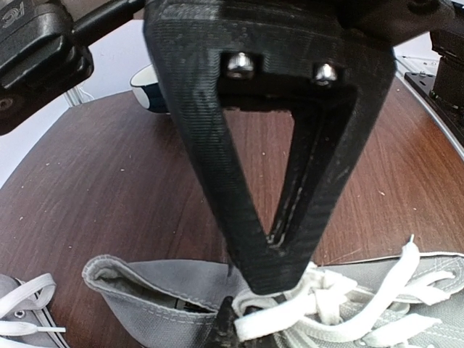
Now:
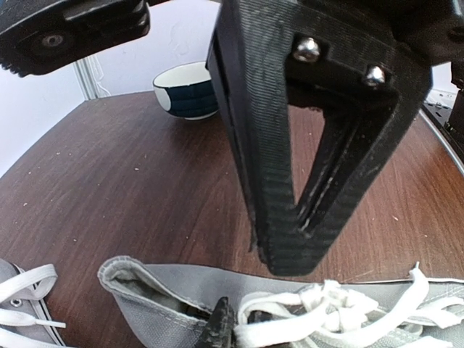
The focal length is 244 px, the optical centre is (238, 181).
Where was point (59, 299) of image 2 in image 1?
[60, 306]
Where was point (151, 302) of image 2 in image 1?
[134, 299]
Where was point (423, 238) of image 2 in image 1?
[412, 212]
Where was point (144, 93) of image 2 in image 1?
[126, 92]
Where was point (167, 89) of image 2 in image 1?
[143, 87]
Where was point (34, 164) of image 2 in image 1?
[26, 178]
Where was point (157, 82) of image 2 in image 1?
[134, 81]
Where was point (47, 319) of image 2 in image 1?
[51, 326]
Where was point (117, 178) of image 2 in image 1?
[104, 181]
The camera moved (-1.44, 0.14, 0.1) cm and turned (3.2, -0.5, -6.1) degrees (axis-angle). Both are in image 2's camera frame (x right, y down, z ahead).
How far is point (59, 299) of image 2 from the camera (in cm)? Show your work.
Same point in image 1: (60, 306)
Lens distortion: too large to triangulate
Depth ≈ 14.7 cm
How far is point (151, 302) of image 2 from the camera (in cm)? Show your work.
Same point in image 1: (134, 299)
Lens distortion: too large to triangulate
Depth ≈ 9.0 cm
